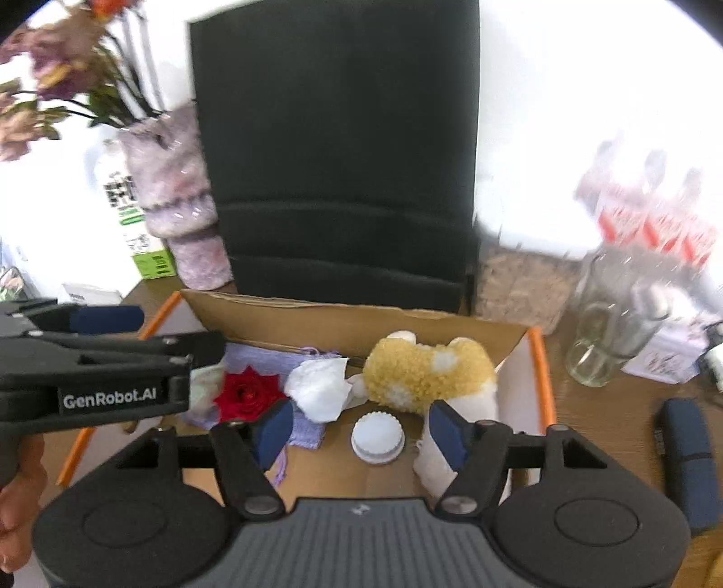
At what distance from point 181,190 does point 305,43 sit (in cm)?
20.1

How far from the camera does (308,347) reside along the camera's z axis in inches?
11.86

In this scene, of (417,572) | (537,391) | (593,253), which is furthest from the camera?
(593,253)

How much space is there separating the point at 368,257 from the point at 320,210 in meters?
0.061

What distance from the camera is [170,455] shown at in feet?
0.228

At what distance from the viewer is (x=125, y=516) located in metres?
0.043

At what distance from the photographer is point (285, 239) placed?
1.022 ft

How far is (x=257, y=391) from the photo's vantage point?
0.253 metres

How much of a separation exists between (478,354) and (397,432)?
82 mm

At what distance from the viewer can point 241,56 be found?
0.627 ft

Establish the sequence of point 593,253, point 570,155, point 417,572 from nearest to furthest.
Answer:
point 417,572, point 593,253, point 570,155

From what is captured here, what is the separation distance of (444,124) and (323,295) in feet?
0.678

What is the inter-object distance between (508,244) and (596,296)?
4.03 inches

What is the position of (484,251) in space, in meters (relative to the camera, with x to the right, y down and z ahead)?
(0.103, -0.063, 0.266)

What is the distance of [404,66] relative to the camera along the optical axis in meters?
0.172

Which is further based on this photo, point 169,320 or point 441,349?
point 169,320

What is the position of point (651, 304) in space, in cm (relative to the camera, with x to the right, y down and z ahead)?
(27.3, -2.1, 23.1)

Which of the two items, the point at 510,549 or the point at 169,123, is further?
the point at 169,123

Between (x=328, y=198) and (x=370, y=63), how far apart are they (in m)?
0.120

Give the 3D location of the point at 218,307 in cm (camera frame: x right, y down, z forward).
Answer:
(-13.7, -1.7, 29.9)

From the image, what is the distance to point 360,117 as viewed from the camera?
8.25 inches

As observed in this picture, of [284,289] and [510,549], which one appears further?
[284,289]

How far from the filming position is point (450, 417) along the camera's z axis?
111 millimetres
